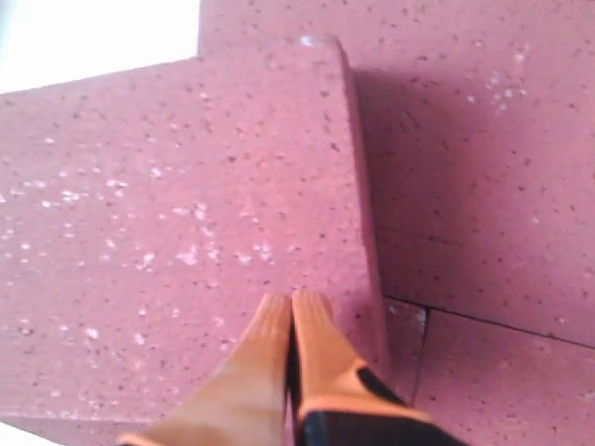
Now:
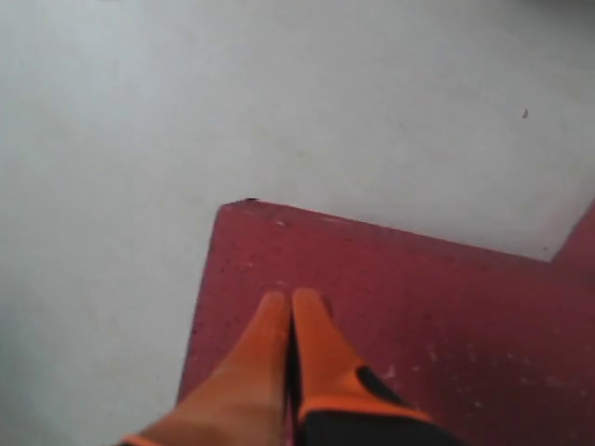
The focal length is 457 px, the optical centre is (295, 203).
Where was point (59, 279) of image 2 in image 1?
out of view
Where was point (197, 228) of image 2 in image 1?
out of view
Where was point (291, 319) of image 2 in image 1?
on the gripper
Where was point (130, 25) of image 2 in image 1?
out of view
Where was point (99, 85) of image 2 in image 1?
out of view
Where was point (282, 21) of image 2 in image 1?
out of view
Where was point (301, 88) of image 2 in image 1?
out of view
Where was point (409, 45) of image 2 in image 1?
out of view
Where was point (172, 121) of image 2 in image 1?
out of view
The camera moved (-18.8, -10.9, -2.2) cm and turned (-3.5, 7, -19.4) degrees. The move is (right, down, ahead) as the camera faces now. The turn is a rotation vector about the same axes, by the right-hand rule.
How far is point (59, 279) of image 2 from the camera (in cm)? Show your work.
Same point in image 1: out of view, so can't triangulate
Depth by eye ≈ 31.5 cm
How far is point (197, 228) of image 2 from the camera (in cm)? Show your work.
Same point in image 1: out of view, so can't triangulate
Depth by eye ≈ 29.3 cm
